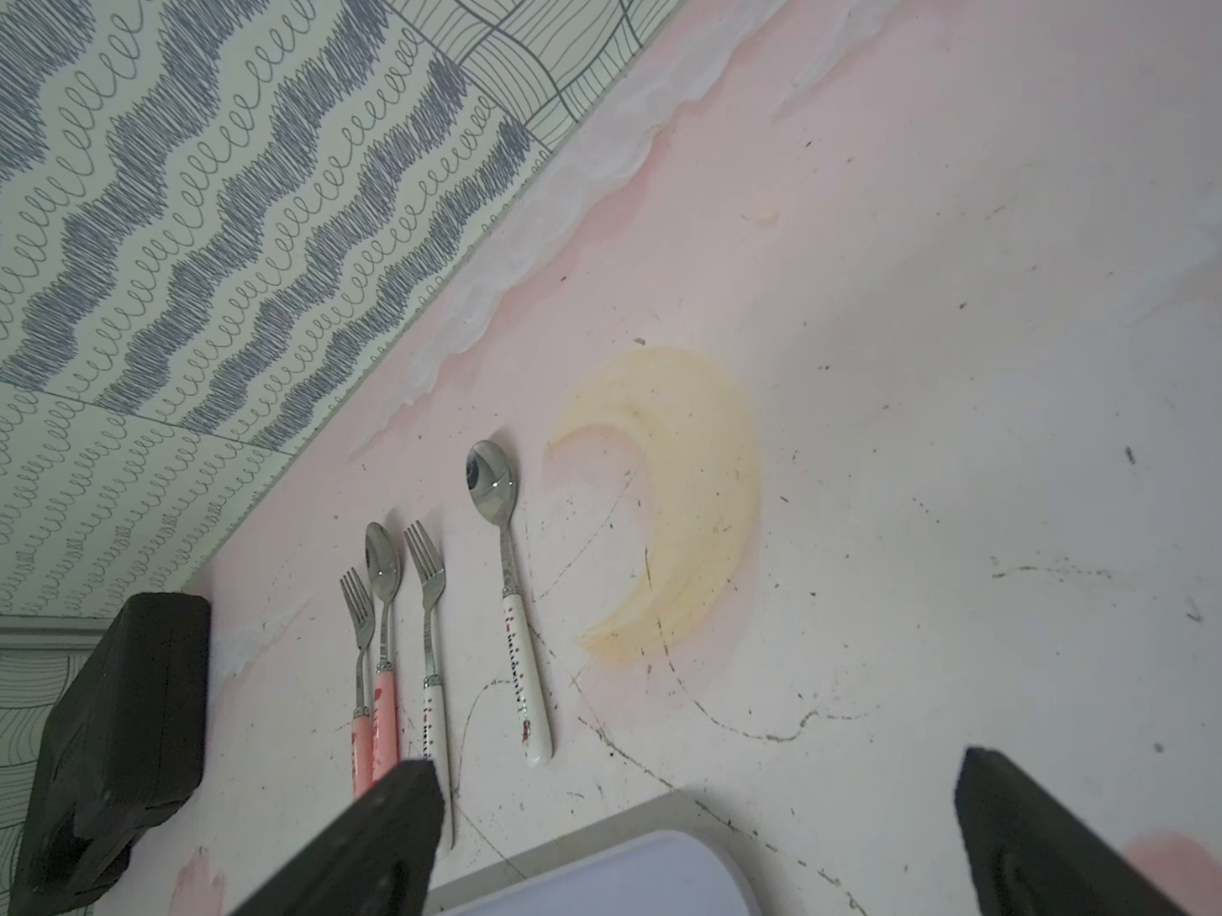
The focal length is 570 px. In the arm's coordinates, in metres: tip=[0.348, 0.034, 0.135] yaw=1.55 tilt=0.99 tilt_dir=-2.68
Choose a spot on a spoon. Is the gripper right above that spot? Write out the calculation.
Spoon: at (489, 471)
Going straight down, the gripper lands at: (904, 747)
Offset right in the picture: about -0.223 m
Offset up in the picture: about 0.131 m
Picture right, in the arm's axes = (cos(yaw), sin(yaw)) = (cos(1.55), sin(1.55)) = (0.021, 1.000)
Picture up, in the arm's axes = (-sin(yaw), cos(yaw)) = (-1.000, 0.021)
Move = offset right * picture right + offset up * picture up = -0.223 * (0.021, 1.000) + 0.131 * (-1.000, 0.021) = (-0.136, -0.220) m
New position = tip + move = (0.348, 0.034) + (-0.136, -0.220) = (0.212, -0.186) m
Length of the move = sqrt((-0.136)^2 + (-0.220)^2) = 0.259 m
Lined up (within 0.02 m)? 0.259 >= 0.02, so no
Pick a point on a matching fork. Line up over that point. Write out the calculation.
Matching fork: at (427, 560)
Going straight down, the gripper lands at: (904, 747)
Offset right in the picture: about -0.298 m
Offset up in the picture: about 0.093 m
Picture right, in the arm's axes = (cos(yaw), sin(yaw)) = (cos(1.55), sin(1.55)) = (0.021, 1.000)
Picture up, in the arm's axes = (-sin(yaw), cos(yaw)) = (-1.000, 0.021)
Move = offset right * picture right + offset up * picture up = -0.298 * (0.021, 1.000) + 0.093 * (-1.000, 0.021) = (-0.099, -0.296) m
New position = tip + move = (0.348, 0.034) + (-0.099, -0.296) = (0.249, -0.262) m
Length of the move = sqrt((-0.099)^2 + (-0.296)^2) = 0.312 m
Lined up before the move (within 0.02 m)? 0.312 >= 0.02, so no
